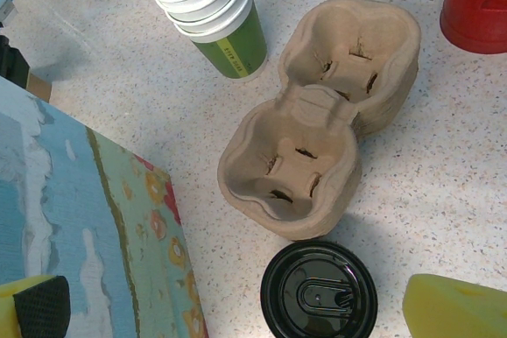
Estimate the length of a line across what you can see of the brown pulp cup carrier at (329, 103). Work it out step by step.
Actual size ≈ 21.2 cm
Endpoints: (259, 223), (388, 3)
Size in the image = √((388 − 259)² + (223 − 3)²) = 255 px
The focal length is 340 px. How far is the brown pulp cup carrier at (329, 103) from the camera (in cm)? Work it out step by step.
Distance = focal length × actual size ÷ size in the image = 340 × 21.2 ÷ 255 = 28.3 cm
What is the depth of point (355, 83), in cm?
31.7
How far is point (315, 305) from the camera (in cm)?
28.0
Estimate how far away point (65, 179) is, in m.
0.234
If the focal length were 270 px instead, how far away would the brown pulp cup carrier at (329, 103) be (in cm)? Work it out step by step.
Distance = focal length × actual size ÷ size in the image = 270 × 21.2 ÷ 255 = 22.4 cm
